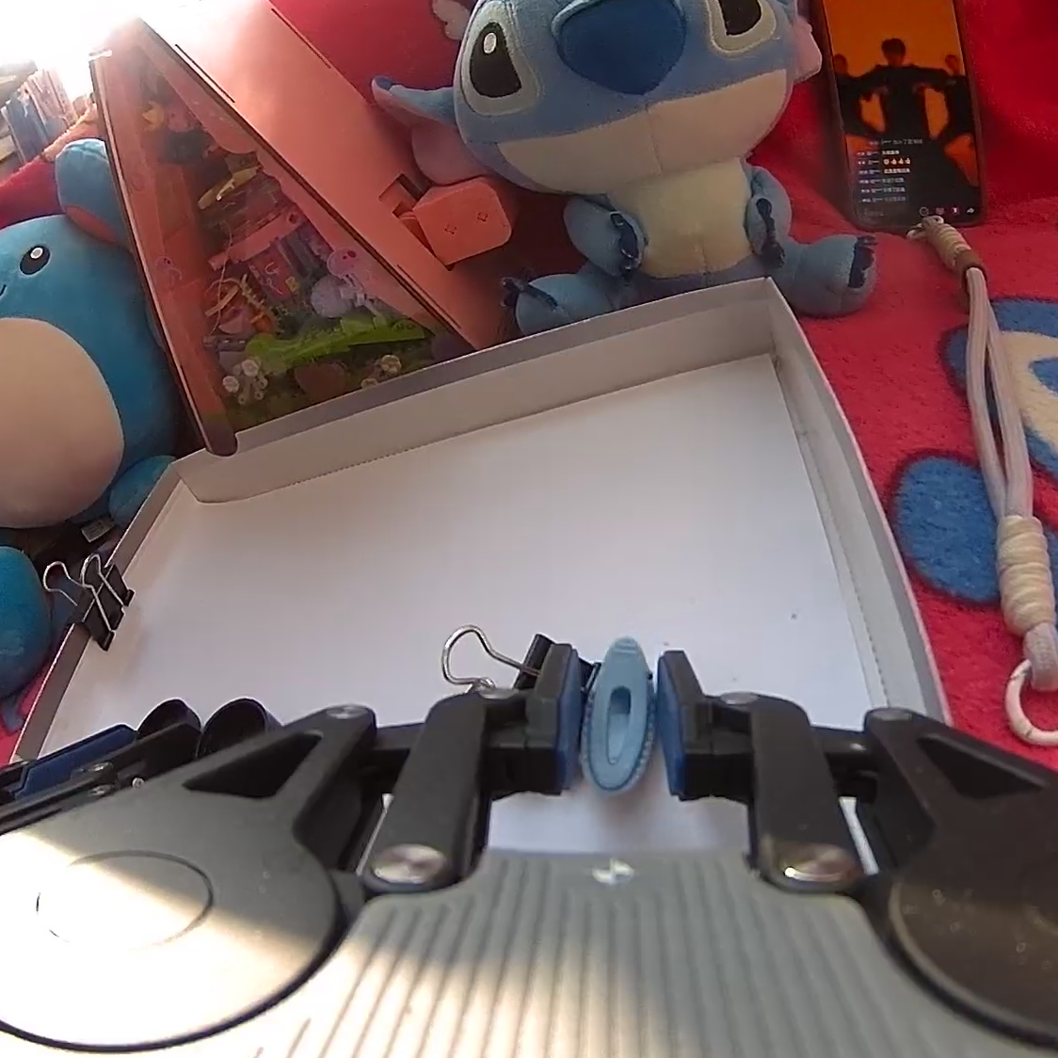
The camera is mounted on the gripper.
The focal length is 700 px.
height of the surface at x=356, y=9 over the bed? Its height is 196 mm.
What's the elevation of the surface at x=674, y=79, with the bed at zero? Its height is 112 mm.
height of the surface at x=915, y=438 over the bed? It's 0 mm up.
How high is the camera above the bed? The camera is at 160 mm.
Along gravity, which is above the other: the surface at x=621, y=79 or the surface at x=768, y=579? The surface at x=621, y=79 is higher.
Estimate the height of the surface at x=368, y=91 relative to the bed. It's 147 mm up.
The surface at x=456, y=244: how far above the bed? It's 64 mm up.
